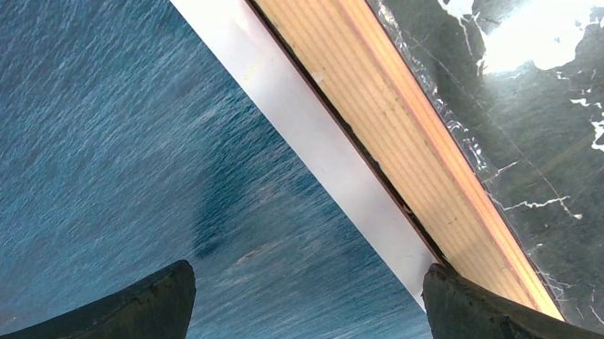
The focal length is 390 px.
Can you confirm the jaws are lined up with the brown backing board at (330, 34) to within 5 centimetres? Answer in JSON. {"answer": false}
